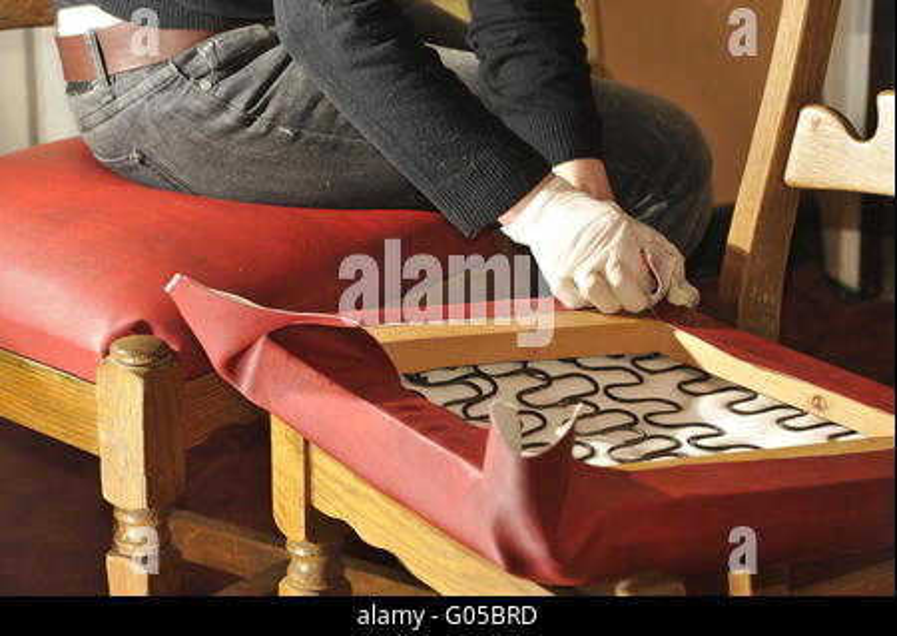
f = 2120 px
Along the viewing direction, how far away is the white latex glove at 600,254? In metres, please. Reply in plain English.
Measured from the camera, the white latex glove at 600,254 is 1.48 m away.

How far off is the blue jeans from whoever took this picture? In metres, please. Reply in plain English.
From the look of it, the blue jeans are 1.68 m from the camera.

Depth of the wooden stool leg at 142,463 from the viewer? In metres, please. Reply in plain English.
In this image, the depth of the wooden stool leg at 142,463 is roughly 1.49 m.

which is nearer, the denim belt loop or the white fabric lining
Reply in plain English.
Of the denim belt loop and the white fabric lining, the lower depth value goes to the white fabric lining.

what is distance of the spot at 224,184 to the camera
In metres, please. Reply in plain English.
The spot at 224,184 lies at roughly 1.69 m from the camera.

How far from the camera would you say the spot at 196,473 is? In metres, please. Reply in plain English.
Relative to the camera, the spot at 196,473 sits at a depth of 2.15 m.

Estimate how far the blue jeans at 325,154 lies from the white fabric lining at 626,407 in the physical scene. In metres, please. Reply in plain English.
From the white fabric lining at 626,407 to the blue jeans at 325,154 it is 0.42 m.

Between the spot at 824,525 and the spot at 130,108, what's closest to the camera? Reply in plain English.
Out of the spot at 824,525 and the spot at 130,108, closest to the camera is the spot at 824,525.

